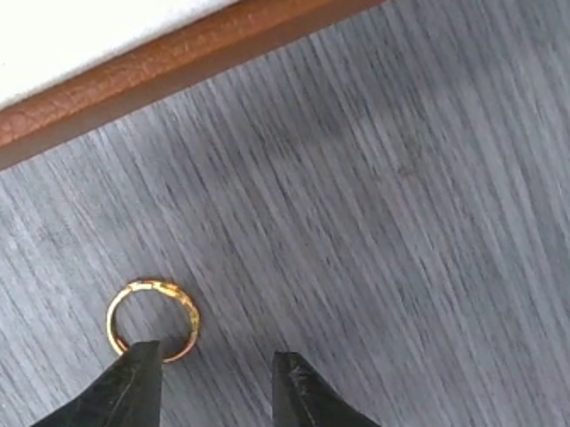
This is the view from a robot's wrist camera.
<question>If you measured straight from pixel x=84, y=356 to pixel x=77, y=315 with a ruler, what would you get? Answer in centimetres. A rough figure will do.</question>
<answer>1 centimeter</answer>
<question>Depth of pixel x=84, y=356 from the viewer? Answer in centimetres. A rough figure will do.</question>
<answer>15 centimeters</answer>
<question>Find the depth of pixel x=77, y=315. Answer in centimetres. A rough figure will do.</question>
<answer>15 centimeters</answer>
<question>What distance separates pixel x=417, y=232 from the camera? Answer in centimetres. A rough figure will do.</question>
<answer>15 centimeters</answer>
<question>How far from the camera would you say pixel x=407, y=169 is? Answer in centimetres. A rough figure will do.</question>
<answer>15 centimeters</answer>
<question>Tell me how far into the scene pixel x=230, y=261 sits, measured from the camera. Answer in centimetres. A rough figure will do.</question>
<answer>15 centimeters</answer>
<question>Estimate depth: pixel x=507, y=148. Answer in centimetres. A rough figure will do.</question>
<answer>15 centimeters</answer>
<question>Taking depth into account, what's the distance between pixel x=417, y=232 and pixel x=553, y=312? Answer in centimetres. A rough figure will do.</question>
<answer>4 centimeters</answer>
